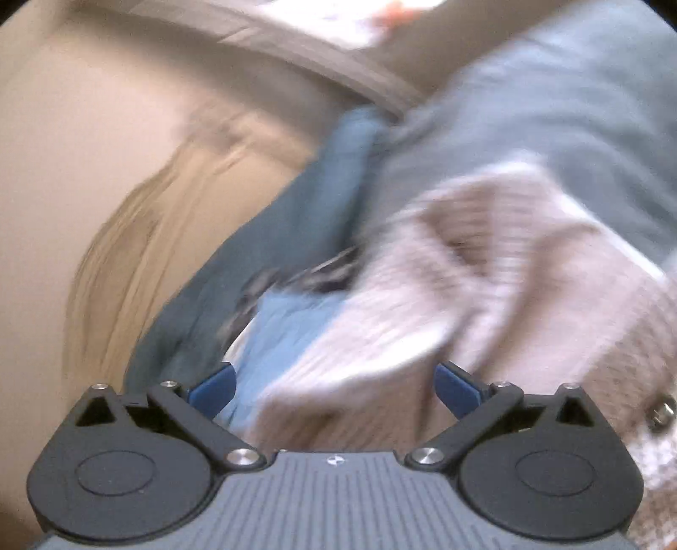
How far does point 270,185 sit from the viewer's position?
1.333 metres

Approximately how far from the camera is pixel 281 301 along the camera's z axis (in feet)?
2.059

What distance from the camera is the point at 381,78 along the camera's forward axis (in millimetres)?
1264

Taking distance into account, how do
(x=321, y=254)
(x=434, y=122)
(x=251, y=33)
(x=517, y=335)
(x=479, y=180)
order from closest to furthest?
(x=517, y=335)
(x=479, y=180)
(x=434, y=122)
(x=321, y=254)
(x=251, y=33)

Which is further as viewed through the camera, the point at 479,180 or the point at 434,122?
the point at 434,122

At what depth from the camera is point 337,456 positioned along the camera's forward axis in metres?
0.061

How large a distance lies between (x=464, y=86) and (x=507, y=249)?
561 millimetres

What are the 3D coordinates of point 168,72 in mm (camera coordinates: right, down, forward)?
(-856, -1090, 1094)

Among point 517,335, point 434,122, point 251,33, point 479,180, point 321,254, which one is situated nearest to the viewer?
point 517,335

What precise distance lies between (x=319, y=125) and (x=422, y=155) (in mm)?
949

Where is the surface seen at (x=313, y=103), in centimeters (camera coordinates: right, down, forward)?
(-14.2, -94.2, 135.9)

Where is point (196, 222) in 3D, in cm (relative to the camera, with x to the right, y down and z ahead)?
(-60.6, -29.5, 119.8)

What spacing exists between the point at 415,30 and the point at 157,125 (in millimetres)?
1251

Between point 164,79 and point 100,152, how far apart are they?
47.5 centimetres

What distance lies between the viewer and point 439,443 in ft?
0.211

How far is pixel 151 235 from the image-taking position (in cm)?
112.2

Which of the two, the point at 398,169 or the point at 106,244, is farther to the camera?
the point at 106,244

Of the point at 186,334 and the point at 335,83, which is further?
the point at 335,83

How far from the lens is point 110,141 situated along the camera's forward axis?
1.020 m

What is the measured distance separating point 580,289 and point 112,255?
144.0 cm

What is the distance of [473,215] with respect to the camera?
0.322 meters

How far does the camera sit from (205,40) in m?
1.104

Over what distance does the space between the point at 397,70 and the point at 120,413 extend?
173.7cm
